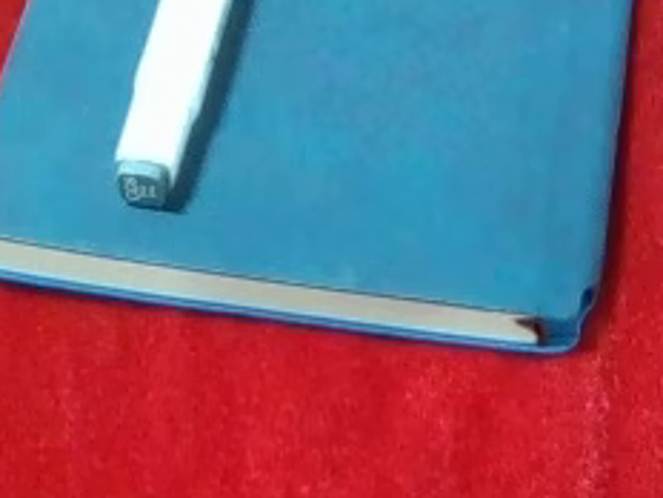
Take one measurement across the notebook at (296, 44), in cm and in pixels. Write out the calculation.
Actual span ≈ 15.7 cm
Endpoints: (24, 13), (621, 81)
Apparent span = sqrt((621 - 24)^2 + (81 - 13)^2) = 601 px
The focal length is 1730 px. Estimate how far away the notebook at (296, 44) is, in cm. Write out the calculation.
Distance from the camera = focal length * actual span / apparent span = 1730 * 15.7 / 601 = 45.2 cm
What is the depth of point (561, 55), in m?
0.452
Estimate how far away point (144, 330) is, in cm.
42.7
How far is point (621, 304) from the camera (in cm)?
42.9
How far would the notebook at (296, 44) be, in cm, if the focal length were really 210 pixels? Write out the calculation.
Distance from the camera = focal length * actual span / apparent span = 210 * 15.7 / 601 = 5.5 cm
